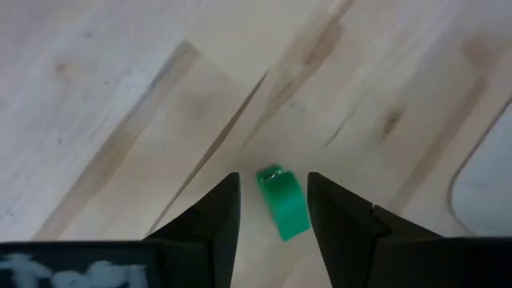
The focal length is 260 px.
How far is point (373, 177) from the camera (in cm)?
16.8
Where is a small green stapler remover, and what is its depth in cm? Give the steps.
Location: (282, 203)
Edges: (269, 166), (300, 232)
Size in the image = √((300 − 269)² + (232 − 166)²) = 73 px
True size ≈ 4.0 cm
Distance from the camera = focal length × true size / size in the image = 260 × 4.0 / 73 = 14.2 cm
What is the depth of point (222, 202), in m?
0.080
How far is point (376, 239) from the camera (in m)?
0.063
